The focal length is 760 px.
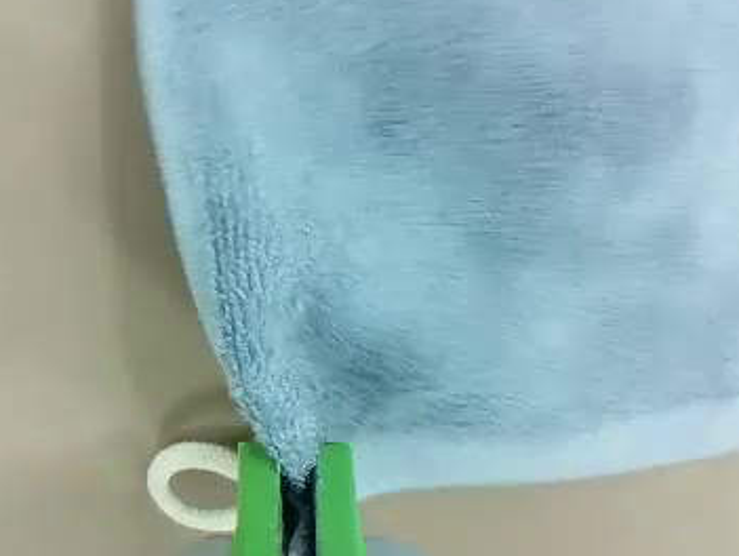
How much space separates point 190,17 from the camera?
0.442 ft

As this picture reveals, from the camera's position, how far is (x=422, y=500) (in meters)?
0.188

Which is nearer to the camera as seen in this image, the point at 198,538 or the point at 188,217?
the point at 188,217

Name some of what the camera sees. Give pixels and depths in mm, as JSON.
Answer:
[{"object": "small white loop tag", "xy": [188, 483], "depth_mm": 171}]

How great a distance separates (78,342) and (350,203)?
64 millimetres

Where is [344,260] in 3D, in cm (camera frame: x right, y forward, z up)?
(-0.5, 16.0, 0.4)

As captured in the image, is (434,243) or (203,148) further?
(434,243)

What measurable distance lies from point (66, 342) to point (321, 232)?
0.193 feet

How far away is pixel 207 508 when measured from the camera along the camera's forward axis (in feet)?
0.573

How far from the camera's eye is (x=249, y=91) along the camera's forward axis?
0.143 meters

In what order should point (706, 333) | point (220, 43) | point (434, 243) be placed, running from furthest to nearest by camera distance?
point (706, 333) → point (434, 243) → point (220, 43)

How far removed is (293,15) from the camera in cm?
14.0

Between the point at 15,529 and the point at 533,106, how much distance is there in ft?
0.511

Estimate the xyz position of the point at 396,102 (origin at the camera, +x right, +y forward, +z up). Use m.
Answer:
(0.006, 0.151, 0.035)

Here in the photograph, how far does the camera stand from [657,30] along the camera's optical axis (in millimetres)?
159

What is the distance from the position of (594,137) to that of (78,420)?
131 millimetres

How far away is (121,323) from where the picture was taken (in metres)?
0.154

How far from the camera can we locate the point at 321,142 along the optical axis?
15.0 cm
